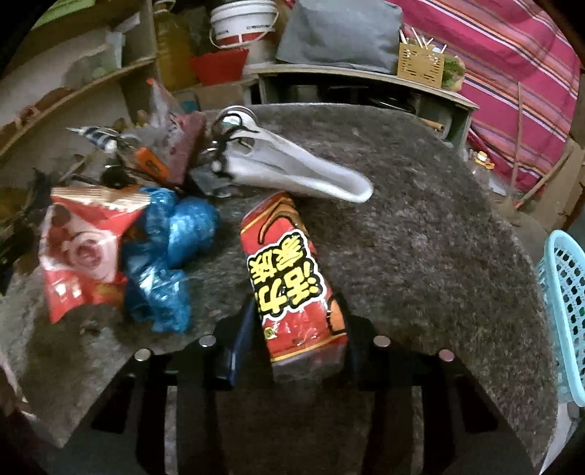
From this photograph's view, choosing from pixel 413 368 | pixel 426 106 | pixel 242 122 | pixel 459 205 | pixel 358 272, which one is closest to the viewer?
pixel 413 368

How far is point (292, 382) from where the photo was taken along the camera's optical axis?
96 millimetres

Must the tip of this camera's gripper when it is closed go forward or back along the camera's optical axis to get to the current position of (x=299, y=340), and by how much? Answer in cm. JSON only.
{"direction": "back", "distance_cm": 3.5}

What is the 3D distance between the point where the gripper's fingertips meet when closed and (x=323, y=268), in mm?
29

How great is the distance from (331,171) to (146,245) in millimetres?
117

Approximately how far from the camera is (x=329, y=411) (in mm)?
85

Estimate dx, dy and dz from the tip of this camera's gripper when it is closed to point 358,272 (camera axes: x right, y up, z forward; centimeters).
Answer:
(4.0, 1.6, 0.9)

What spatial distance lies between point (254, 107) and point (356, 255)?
35.7 cm

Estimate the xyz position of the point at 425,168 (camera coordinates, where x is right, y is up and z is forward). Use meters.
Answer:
(0.154, 0.084, 0.221)

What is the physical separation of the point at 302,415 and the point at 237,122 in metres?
0.249

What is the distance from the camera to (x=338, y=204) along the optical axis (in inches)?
7.22

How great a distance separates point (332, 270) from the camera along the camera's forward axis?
14.1cm

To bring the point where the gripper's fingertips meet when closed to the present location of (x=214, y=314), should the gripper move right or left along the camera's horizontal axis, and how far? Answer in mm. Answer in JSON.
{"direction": "left", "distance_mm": 48}

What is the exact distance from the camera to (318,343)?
9.1cm

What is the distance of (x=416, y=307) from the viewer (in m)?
0.118

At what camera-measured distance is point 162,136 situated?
15.9cm

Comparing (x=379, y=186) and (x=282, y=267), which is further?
(x=379, y=186)

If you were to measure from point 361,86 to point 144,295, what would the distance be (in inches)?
35.08

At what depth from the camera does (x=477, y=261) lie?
0.438 feet

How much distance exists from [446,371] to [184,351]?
9.2 centimetres

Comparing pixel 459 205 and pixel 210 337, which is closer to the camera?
pixel 210 337

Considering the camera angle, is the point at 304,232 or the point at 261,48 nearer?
the point at 304,232

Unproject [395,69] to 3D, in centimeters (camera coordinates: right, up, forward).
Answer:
(34.2, 57.1, 53.4)

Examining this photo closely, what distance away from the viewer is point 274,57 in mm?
751

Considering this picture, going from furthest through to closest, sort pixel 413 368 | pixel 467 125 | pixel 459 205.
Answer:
pixel 467 125 → pixel 459 205 → pixel 413 368

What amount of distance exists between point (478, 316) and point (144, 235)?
221 mm

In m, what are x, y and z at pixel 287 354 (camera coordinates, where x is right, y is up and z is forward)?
(-0.002, -0.052, 0.093)
